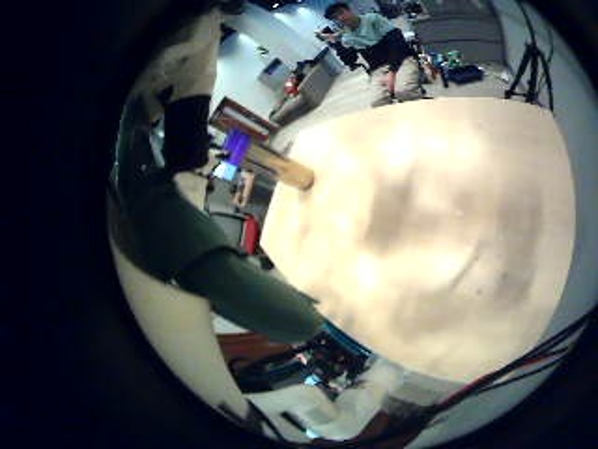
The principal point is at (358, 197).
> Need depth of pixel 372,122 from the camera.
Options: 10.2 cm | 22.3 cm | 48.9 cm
48.9 cm
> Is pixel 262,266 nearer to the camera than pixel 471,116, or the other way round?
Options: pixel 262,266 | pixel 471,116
pixel 471,116
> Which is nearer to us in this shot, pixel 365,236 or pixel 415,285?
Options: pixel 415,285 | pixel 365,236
pixel 415,285
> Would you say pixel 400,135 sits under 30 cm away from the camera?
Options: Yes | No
No
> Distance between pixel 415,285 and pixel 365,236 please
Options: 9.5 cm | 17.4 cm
17.4 cm
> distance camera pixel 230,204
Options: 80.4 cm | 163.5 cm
163.5 cm
